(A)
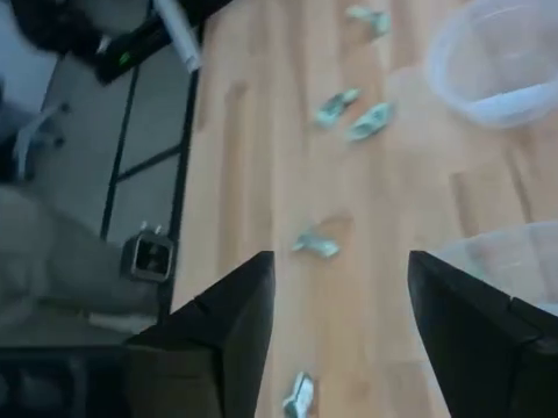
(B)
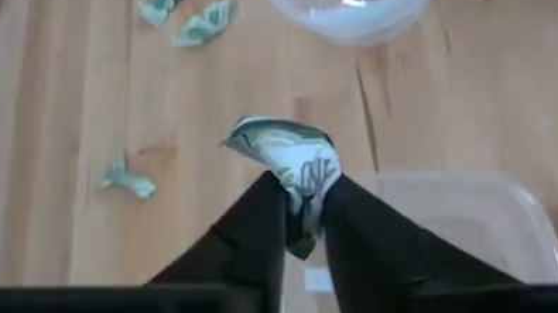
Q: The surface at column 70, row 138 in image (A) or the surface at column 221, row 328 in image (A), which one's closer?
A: The surface at column 221, row 328 in image (A)
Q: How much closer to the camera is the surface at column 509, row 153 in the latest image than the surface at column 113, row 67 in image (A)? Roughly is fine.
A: 53 centimetres
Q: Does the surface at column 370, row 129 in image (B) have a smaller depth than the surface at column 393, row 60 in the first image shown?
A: Yes
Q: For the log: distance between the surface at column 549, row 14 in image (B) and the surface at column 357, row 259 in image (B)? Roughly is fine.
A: 24 centimetres
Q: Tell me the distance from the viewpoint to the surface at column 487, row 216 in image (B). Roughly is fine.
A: 24 centimetres
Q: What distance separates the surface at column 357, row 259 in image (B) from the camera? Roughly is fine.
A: 8 centimetres
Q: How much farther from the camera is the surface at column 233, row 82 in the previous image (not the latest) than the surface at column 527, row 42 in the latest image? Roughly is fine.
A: 28 centimetres
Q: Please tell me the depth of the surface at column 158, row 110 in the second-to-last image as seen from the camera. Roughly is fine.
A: 246 centimetres
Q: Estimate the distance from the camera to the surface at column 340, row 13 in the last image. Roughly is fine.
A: 25 centimetres
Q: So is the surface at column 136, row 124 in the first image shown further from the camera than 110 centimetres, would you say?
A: Yes
